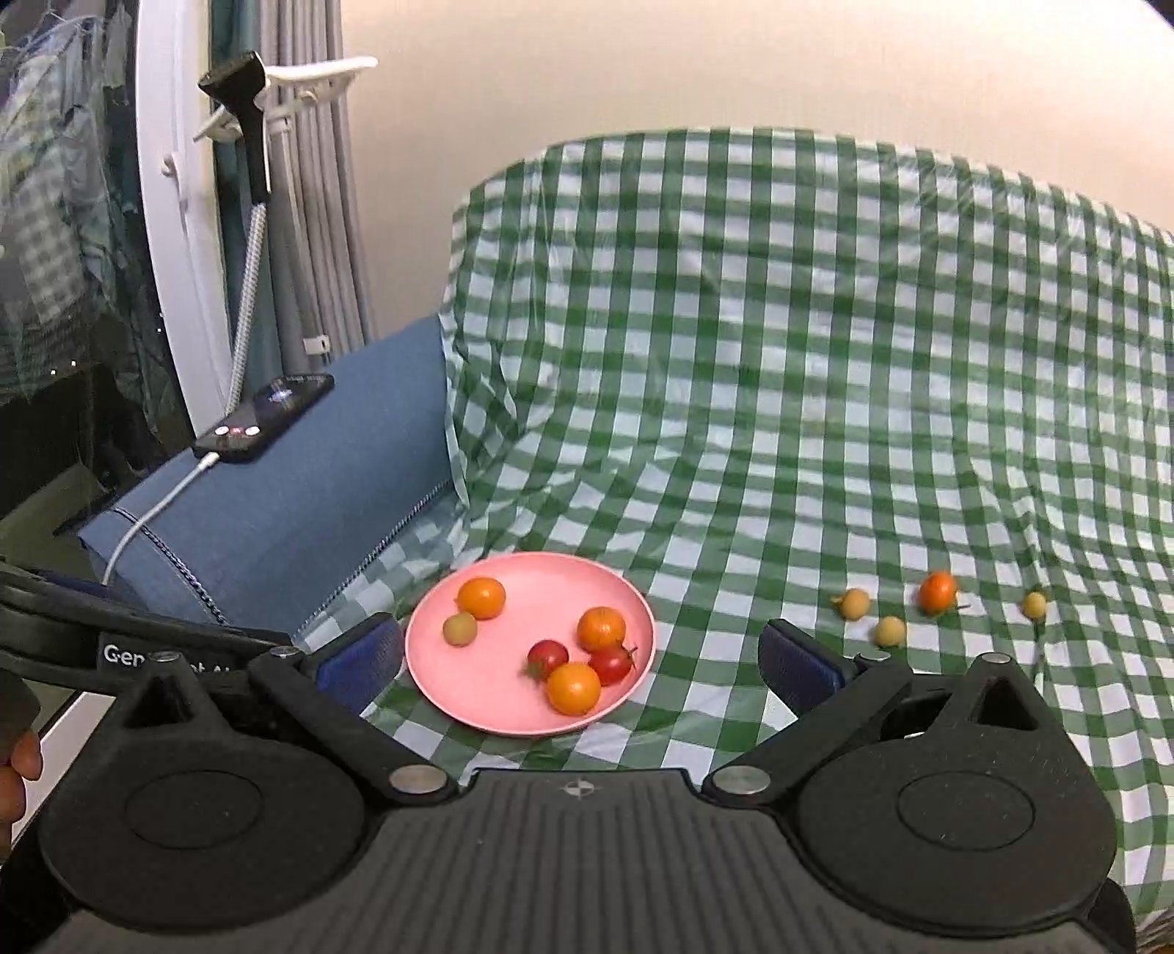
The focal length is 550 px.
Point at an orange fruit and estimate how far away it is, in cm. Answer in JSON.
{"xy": [601, 627], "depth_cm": 41.7}
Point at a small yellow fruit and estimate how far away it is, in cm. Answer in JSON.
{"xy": [853, 604], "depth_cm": 43.4}
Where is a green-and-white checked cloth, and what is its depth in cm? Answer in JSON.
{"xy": [764, 372], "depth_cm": 68.9}
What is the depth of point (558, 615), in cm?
46.2
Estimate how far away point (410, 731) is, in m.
0.357
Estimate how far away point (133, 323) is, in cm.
132.9
